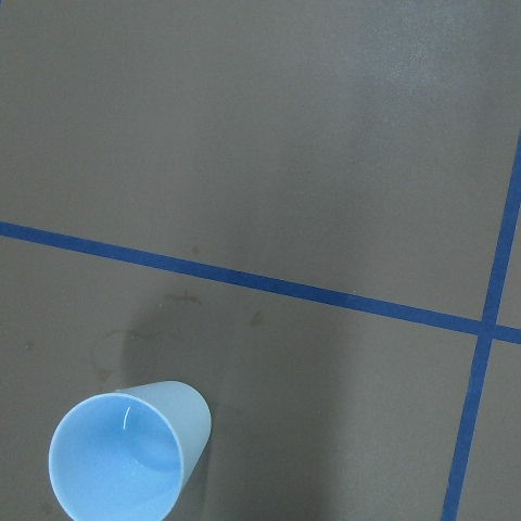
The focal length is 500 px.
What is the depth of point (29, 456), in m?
0.36
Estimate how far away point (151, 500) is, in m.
0.30
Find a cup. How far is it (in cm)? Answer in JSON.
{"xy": [126, 449], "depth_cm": 33.7}
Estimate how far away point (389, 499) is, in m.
0.34
